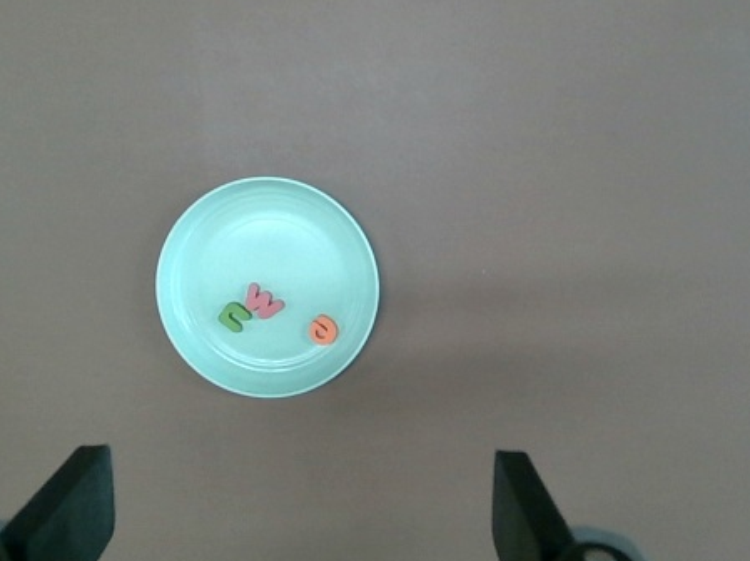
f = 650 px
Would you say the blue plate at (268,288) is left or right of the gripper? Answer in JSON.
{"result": "left"}

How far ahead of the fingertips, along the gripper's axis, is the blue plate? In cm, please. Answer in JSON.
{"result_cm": 42.9}

